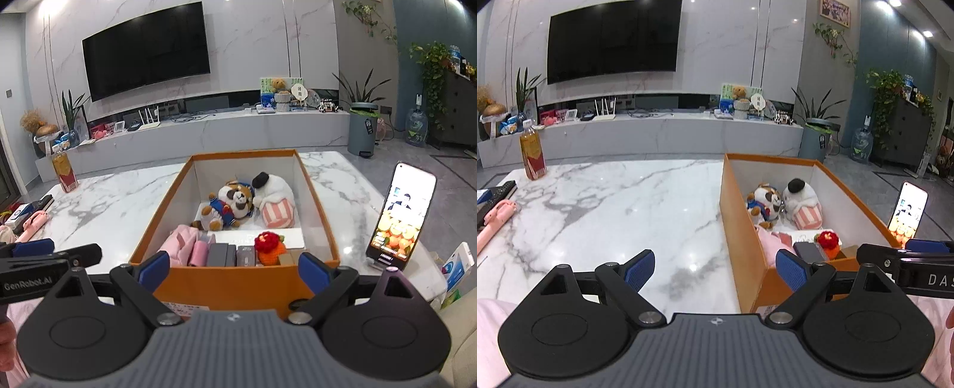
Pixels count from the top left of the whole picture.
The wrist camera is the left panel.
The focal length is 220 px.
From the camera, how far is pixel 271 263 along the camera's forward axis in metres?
0.29

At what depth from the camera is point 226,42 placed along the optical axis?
1501mm

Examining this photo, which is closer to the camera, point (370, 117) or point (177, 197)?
point (177, 197)

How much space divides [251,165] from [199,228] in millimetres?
166

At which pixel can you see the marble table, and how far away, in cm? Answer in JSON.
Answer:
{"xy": [119, 206], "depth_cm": 53.6}

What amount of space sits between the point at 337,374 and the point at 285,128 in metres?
1.84

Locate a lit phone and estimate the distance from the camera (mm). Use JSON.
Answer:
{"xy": [401, 217], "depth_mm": 265}

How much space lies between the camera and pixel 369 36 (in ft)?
4.38

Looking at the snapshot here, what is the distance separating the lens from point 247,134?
68.58 inches

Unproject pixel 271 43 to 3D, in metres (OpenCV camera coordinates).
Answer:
(0.258, -1.366, 1.496)

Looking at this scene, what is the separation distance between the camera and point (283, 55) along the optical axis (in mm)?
1550

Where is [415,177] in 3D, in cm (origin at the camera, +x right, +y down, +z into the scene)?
(25.2, -4.1, 24.3)

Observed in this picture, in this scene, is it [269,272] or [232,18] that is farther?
[232,18]

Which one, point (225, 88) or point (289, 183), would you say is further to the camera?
point (225, 88)

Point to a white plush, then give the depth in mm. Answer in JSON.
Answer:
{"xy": [275, 194], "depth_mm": 387}

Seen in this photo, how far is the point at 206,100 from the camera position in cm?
185.4

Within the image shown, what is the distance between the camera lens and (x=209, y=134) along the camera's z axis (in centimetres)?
174.3

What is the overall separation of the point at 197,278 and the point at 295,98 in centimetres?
183.3

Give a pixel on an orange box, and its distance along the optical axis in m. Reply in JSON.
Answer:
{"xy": [238, 285], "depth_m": 0.207}

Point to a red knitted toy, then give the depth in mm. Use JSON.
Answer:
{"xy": [268, 246], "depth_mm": 298}

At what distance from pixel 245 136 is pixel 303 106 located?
56.6 centimetres

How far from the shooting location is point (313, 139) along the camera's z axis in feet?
5.75

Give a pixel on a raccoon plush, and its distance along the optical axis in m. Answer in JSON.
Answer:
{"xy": [231, 206], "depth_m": 0.418}
